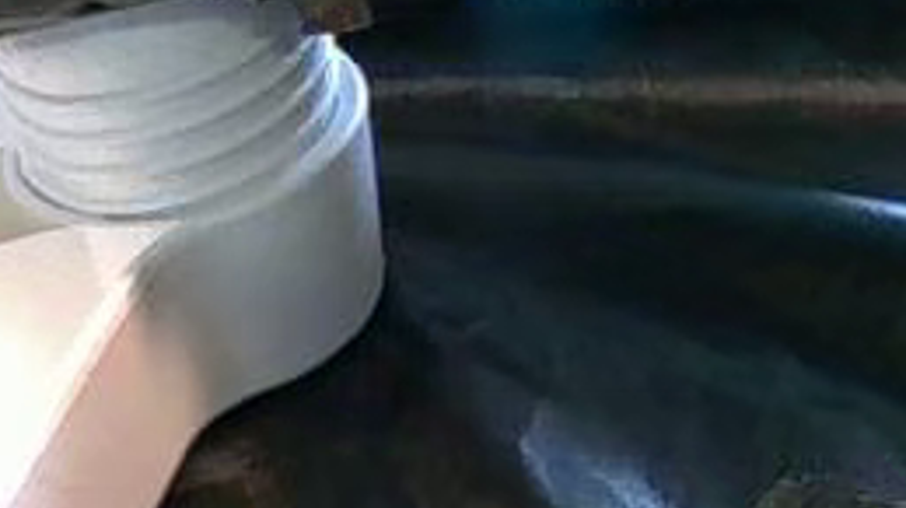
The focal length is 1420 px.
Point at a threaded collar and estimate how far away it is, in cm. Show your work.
Position in the image: (169, 138)
Edge pixels: (20, 141), (338, 73)
Size in pixels = √((338 - 20)² + (141 - 73)²) = 325 px
Real size ≈ 4.5 cm
Depth = focal length × real size / size in pixels = 1420 × 4.5 / 325 = 19.7 cm
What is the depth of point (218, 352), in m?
0.202
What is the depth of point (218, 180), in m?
0.188
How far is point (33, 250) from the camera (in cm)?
18.7
